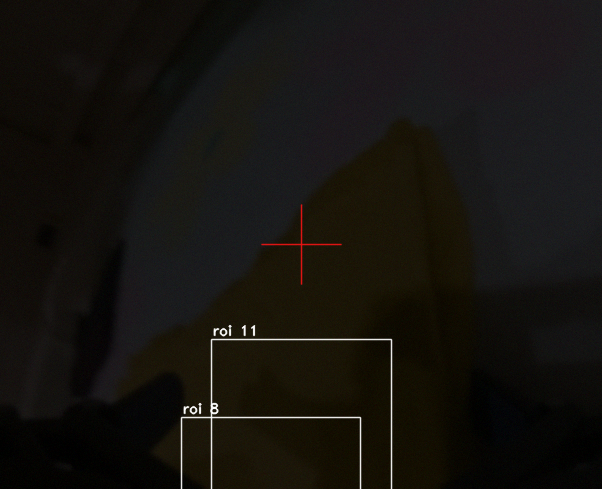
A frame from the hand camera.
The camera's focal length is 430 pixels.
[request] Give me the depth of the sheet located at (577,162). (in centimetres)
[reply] 13.0
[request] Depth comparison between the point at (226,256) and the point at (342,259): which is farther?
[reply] point at (226,256)
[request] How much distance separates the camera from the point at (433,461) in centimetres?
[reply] 11.7
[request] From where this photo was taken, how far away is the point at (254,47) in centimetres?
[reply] 56.4
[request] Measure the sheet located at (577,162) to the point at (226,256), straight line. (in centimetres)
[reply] 27.8
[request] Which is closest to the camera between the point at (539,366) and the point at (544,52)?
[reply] point at (539,366)
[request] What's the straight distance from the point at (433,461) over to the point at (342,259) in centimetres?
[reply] 10.7
